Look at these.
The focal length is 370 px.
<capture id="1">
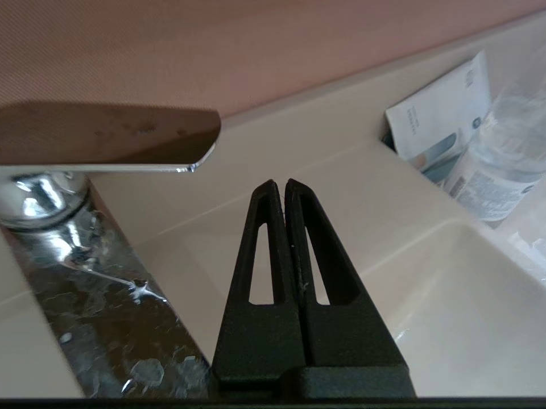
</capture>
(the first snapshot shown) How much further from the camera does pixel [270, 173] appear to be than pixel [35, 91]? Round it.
approx. 6 inches
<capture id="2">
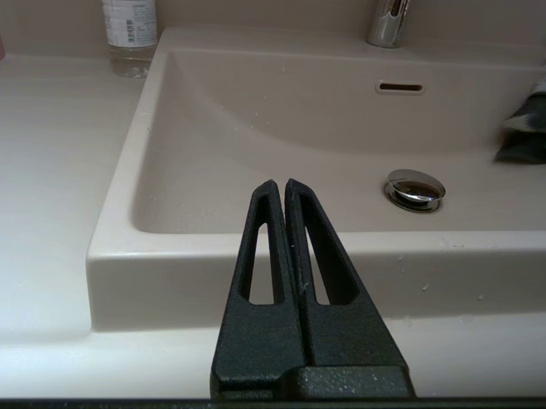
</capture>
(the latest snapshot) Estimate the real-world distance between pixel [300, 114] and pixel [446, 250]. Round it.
approx. 13 inches
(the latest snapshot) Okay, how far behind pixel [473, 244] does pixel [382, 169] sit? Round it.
approx. 12 inches
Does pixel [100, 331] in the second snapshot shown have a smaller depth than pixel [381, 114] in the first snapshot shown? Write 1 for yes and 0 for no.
1
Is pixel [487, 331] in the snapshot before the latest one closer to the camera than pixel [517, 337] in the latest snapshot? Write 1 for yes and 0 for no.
0
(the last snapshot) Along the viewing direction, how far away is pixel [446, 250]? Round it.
approx. 8 inches
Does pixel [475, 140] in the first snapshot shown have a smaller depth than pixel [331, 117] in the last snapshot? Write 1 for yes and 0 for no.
1
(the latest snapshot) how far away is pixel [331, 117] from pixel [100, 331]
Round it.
approx. 16 inches
